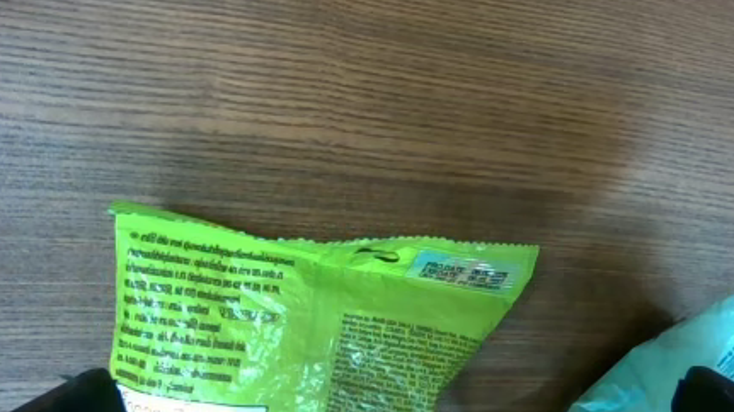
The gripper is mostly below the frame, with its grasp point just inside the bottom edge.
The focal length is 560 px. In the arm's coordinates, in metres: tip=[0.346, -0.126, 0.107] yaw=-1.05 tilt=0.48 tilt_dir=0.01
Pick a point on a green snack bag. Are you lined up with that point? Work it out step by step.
Green snack bag: at (295, 344)
Spot straight below the gripper: (330, 294)
Error right in the image ≈ -0.012 m
Error up in the image ≈ -0.016 m
Image right, in the arm's axes = (cos(yaw), sin(yaw)) = (cos(-1.05), sin(-1.05)) = (0.498, -0.867)
Image up, in the arm's axes = (-sin(yaw), cos(yaw)) = (0.867, 0.498)
Move = error right × image right + error up × image up = -0.012 × (0.498, -0.867) + (-0.016) × (0.867, 0.498) = (-0.020, 0.002) m
Target = tip + move = (0.346, -0.126) + (-0.020, 0.002) = (0.326, -0.124) m
Length of the move = √((-0.020)² + 0.002²) = 0.02010 m
Lined up (within 0.02 m)? 0.02010 ≥ 0.02, so no
